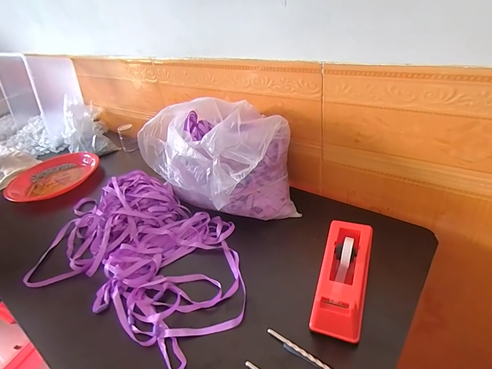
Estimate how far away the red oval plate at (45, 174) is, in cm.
84.7
